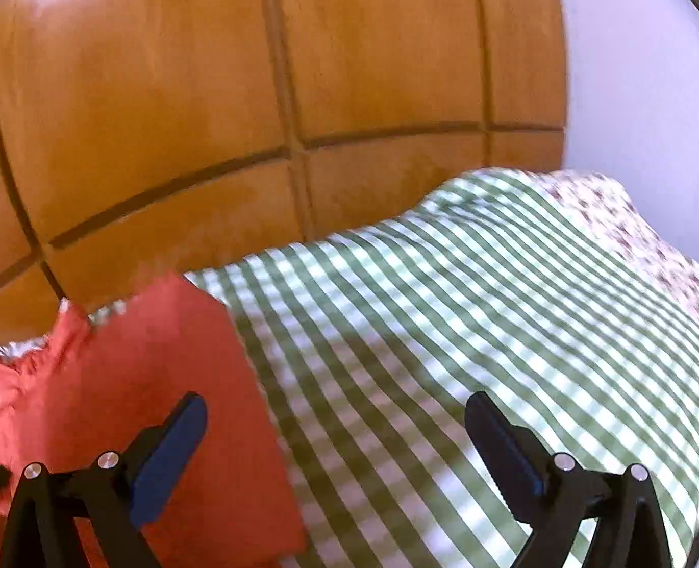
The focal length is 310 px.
Find the depth of the spot at pixel (x=408, y=113).
[A] 0.258 meters [B] 0.422 meters
B
Depth estimate for the spot at pixel (x=291, y=355), please.
[A] 0.268 meters [B] 0.418 meters
A
Let me know the depth of the spot at pixel (x=532, y=314).
[A] 0.202 meters [B] 0.300 meters [C] 0.136 meters
B
Which has more distance from the camera: the spot at pixel (x=413, y=372) or the spot at pixel (x=435, y=48)?
[A] the spot at pixel (x=413, y=372) [B] the spot at pixel (x=435, y=48)
B
the spot at pixel (x=285, y=551) vs the spot at pixel (x=419, y=395), which is further away
[A] the spot at pixel (x=419, y=395) [B] the spot at pixel (x=285, y=551)
A
